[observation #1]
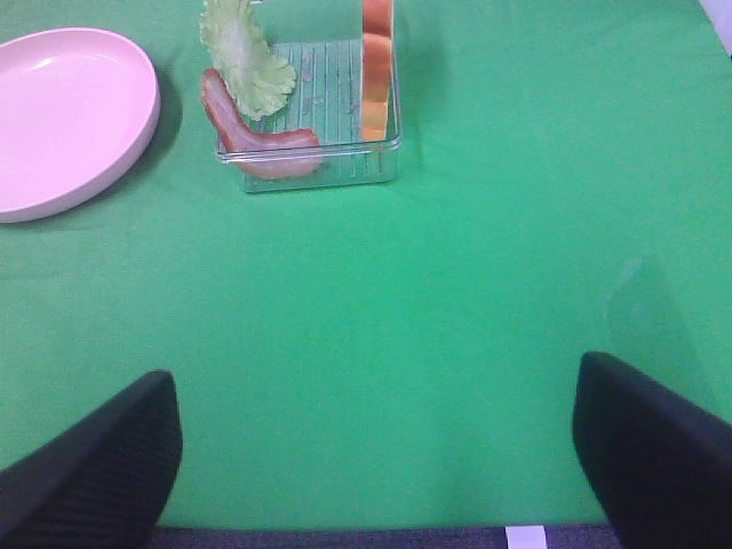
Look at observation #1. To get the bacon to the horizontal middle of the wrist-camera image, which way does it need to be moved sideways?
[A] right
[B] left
A
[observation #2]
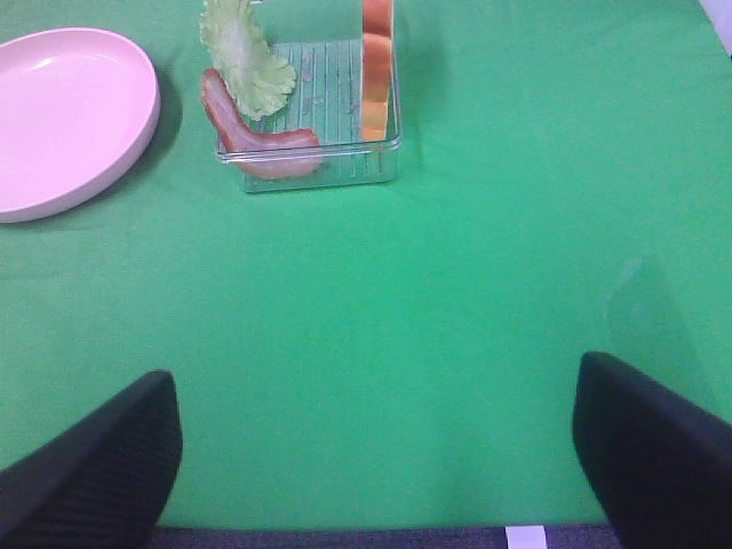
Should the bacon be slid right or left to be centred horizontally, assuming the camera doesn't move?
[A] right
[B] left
A
